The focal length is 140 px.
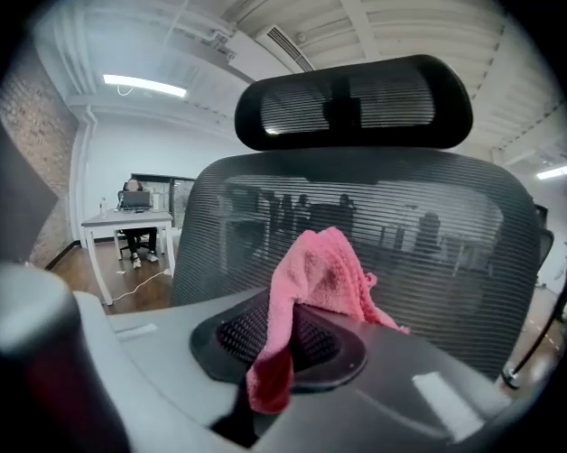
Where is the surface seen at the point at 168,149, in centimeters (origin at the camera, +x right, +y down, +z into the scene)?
(-234.8, -156.0, 203.9)

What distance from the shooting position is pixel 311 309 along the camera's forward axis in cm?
8.4

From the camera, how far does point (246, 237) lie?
0.174 m

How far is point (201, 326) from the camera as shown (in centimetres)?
4.8

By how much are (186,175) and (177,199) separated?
57.9 centimetres

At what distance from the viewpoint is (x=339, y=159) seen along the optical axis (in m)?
0.155

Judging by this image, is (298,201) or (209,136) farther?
(209,136)

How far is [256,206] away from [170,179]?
11.009 feet

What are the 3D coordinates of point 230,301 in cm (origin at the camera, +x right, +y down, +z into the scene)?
(-3.3, 4.7, 7.6)

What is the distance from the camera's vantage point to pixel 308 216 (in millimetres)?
154

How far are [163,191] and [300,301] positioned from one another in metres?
3.468

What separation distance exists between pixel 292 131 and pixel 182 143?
336.2cm

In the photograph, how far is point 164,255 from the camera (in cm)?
163.7

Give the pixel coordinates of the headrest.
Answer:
(354, 103)

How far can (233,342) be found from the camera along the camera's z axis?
0.061m

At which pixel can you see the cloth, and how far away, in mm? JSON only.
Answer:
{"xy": [311, 286], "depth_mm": 93}

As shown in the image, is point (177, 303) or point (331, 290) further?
point (177, 303)

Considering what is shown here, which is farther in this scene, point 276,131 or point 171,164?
point 171,164

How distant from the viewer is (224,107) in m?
2.172
